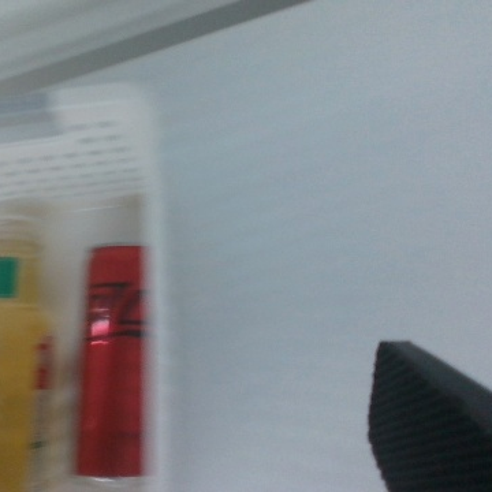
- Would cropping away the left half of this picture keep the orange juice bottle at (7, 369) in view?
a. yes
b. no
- b
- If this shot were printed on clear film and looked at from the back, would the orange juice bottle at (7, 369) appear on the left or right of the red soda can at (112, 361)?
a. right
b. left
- a
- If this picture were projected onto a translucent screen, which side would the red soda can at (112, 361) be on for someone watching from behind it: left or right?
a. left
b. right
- b
